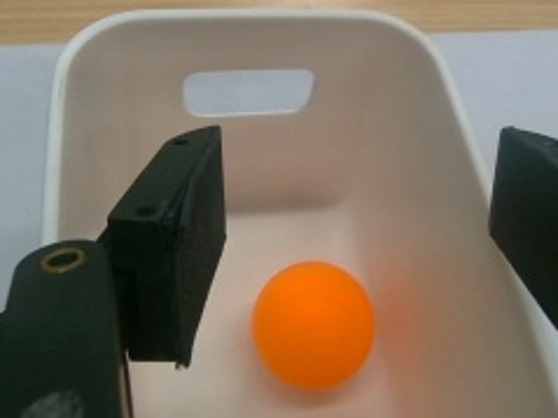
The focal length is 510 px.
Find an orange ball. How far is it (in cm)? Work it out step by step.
Position in the image: (316, 325)
Endpoints: (314, 262), (314, 391)
Size in pixels = 391 - 262 = 129 px
Physical size ≈ 4.2 cm
Distance = focal length · physical size / size in pixels = 510 · 4.2 / 129 = 16.6 cm
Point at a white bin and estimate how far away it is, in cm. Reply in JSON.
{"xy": [78, 101], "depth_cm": 12.6}
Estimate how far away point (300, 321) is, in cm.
16.6
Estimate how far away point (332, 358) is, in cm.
16.4
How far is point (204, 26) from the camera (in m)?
0.136
